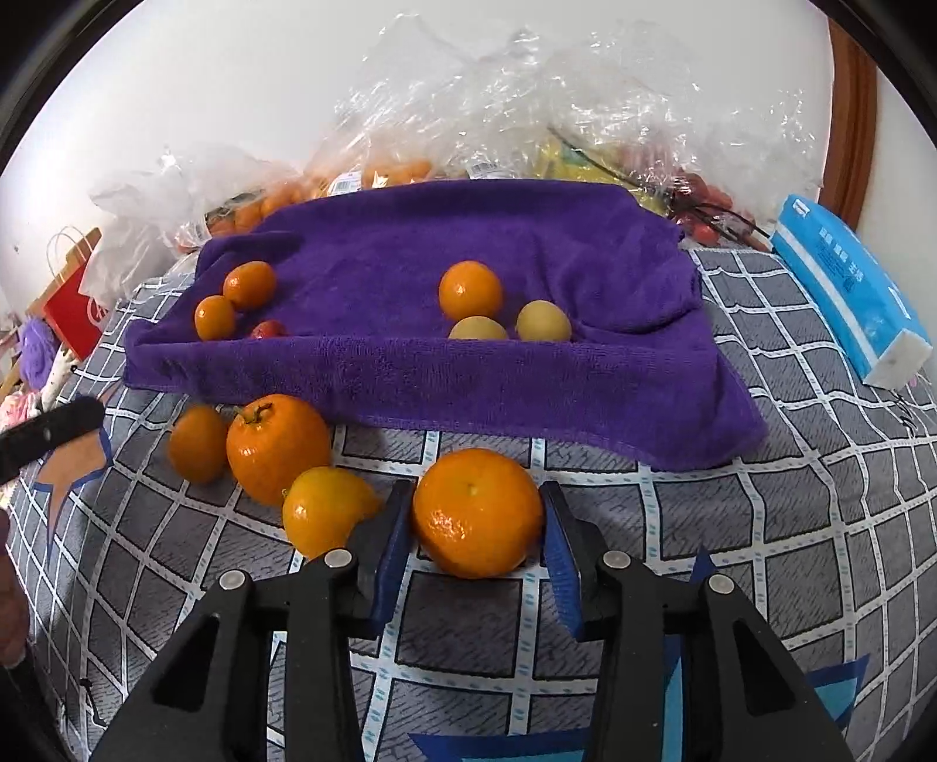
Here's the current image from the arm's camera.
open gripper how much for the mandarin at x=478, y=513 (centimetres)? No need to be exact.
Somewhere near 4 centimetres.
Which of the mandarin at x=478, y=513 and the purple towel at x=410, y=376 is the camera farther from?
Farther: the purple towel
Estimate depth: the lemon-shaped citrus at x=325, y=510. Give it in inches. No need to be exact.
It's roughly 4 inches from the lens.
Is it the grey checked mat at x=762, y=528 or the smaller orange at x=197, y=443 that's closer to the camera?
The grey checked mat is closer.
